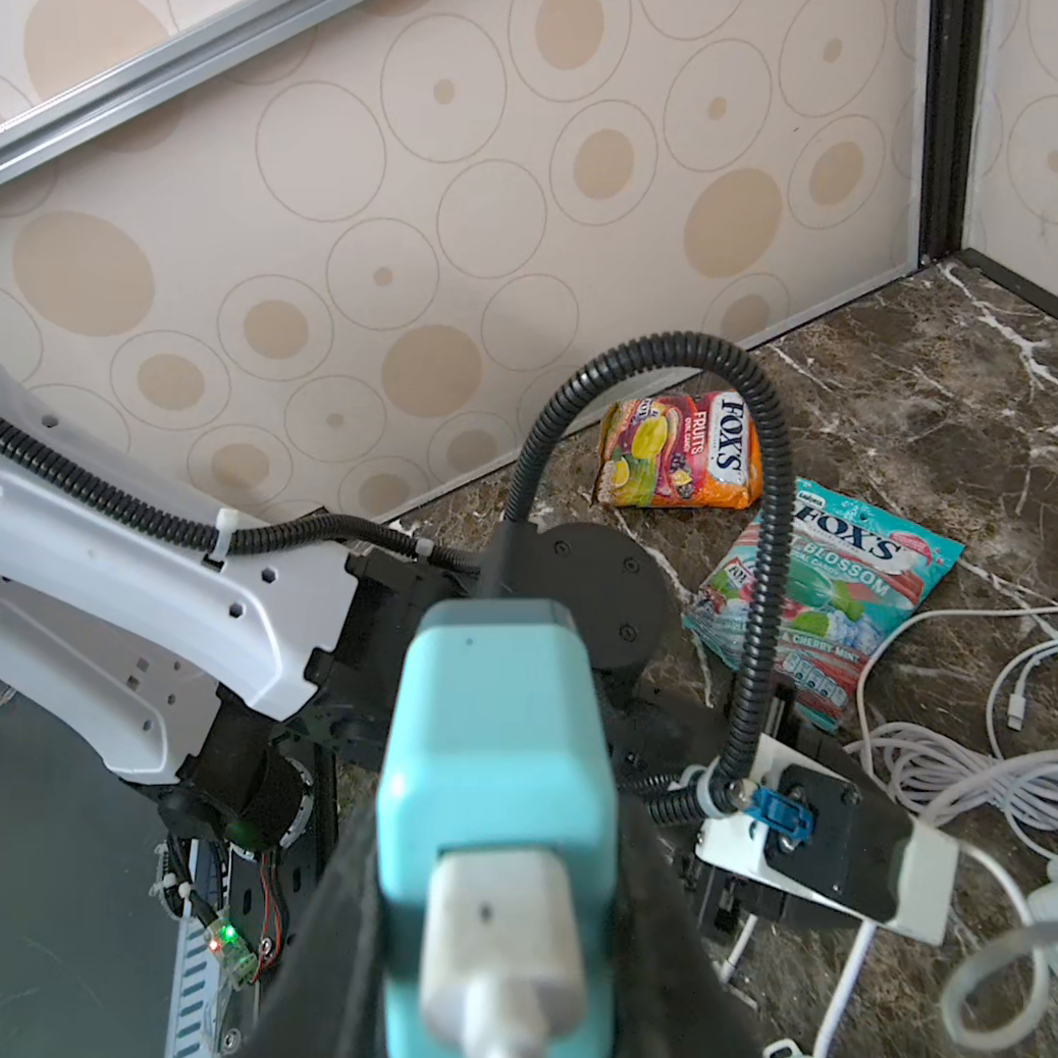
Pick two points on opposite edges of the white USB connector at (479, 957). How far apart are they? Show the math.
Physical size ≈ 1.4 cm
Edges: (422, 957), (582, 957)
Size in pixels = 582 - 422 = 160 px
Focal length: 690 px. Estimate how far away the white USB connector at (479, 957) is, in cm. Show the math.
Distance = focal length · physical size / size in pixels = 690 · 1.4 / 160 = 6.0 cm
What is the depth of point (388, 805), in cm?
7.2
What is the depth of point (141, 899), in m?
0.529
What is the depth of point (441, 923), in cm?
6.3
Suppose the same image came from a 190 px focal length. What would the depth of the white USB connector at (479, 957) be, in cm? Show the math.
Distance = focal length · physical size / size in pixels = 190 · 1.4 / 160 = 1.7 cm
